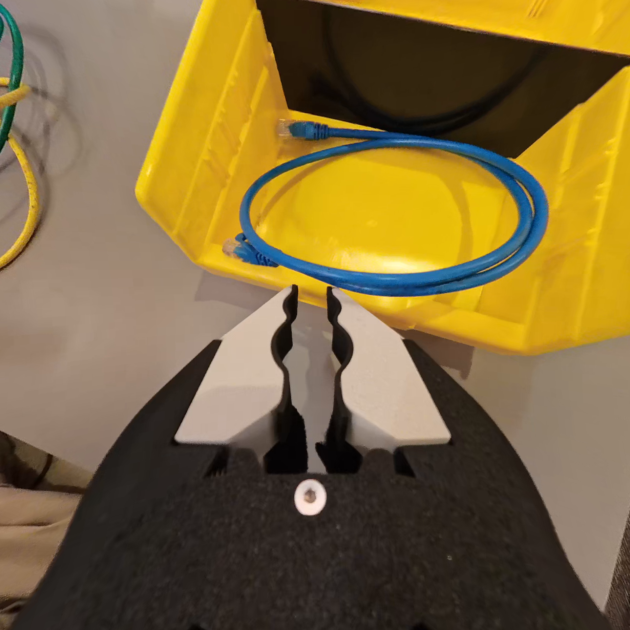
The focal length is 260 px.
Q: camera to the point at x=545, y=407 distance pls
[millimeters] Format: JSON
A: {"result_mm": 187}
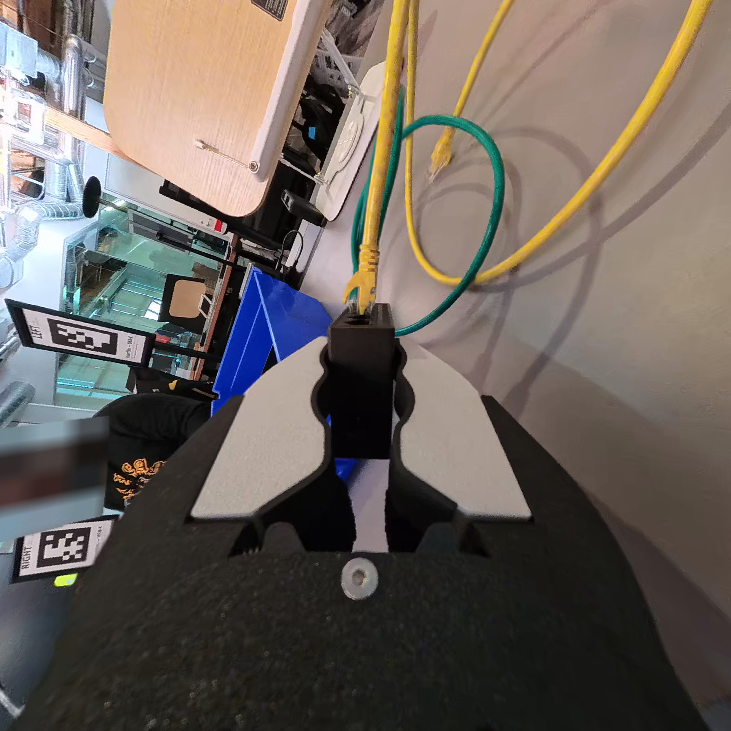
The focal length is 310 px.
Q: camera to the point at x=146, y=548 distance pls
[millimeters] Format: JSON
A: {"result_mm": 57}
